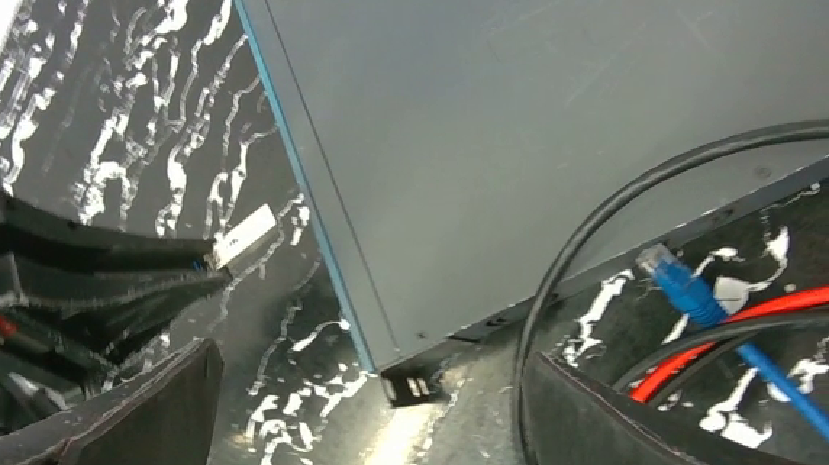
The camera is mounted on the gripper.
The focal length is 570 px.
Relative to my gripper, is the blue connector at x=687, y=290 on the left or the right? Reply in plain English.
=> Should be right.
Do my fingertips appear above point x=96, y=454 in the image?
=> Yes.
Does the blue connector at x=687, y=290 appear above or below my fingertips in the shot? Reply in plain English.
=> In the shot, the blue connector at x=687, y=290 is above the fingertips.
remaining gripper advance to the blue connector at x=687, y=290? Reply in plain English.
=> It's 68 millimeters.
